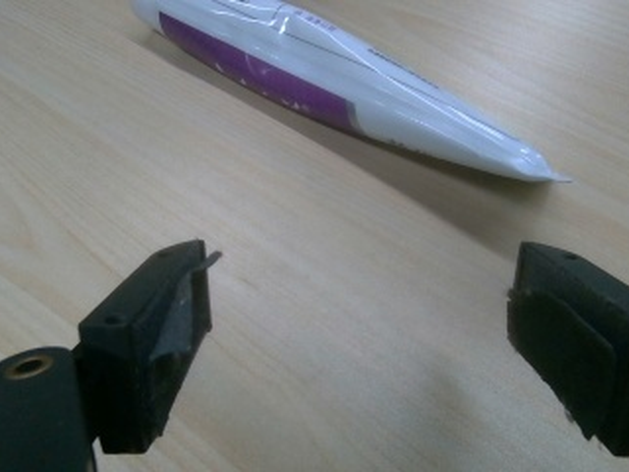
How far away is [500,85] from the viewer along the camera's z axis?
0.618ft

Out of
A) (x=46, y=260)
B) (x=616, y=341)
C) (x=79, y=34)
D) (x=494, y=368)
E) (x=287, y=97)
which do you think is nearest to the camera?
(x=616, y=341)

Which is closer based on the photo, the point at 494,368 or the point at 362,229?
the point at 494,368

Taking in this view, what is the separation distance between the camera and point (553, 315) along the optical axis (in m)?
0.079

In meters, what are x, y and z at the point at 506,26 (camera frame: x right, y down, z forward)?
(0.095, -0.103, 0.208)

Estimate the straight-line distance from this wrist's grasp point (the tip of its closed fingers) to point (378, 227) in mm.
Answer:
46

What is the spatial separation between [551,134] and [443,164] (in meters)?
0.049

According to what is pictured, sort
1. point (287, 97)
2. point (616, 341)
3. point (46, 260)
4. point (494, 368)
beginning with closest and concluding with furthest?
point (616, 341) → point (494, 368) → point (46, 260) → point (287, 97)

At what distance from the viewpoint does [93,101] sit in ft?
0.626

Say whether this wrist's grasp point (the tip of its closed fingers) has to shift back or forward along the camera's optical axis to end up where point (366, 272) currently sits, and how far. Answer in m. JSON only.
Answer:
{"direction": "forward", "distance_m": 0.034}

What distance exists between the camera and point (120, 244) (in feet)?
0.508

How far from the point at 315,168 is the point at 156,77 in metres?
0.091

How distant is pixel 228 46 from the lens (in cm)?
17.7

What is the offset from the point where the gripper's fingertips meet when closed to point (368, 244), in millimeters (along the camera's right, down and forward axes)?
(9, -3, 39)

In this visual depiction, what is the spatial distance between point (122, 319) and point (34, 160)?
14.6 cm

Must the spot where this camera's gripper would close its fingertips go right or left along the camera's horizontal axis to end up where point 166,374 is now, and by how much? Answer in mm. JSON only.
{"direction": "left", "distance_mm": 36}

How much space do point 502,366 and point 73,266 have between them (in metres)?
0.147

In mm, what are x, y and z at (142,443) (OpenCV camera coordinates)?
(-27, 33, 68)

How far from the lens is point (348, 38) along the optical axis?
0.160 metres

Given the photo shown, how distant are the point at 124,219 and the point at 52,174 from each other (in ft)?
0.134

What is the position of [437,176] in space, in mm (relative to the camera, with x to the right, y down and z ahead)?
(48, -23, 165)

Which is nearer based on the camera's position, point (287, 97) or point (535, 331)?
point (535, 331)

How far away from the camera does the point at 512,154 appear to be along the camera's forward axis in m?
0.132

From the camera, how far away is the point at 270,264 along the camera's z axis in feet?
0.489

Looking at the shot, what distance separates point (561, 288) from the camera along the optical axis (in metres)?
0.079

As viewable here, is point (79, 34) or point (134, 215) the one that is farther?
point (79, 34)

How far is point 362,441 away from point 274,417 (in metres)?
0.026
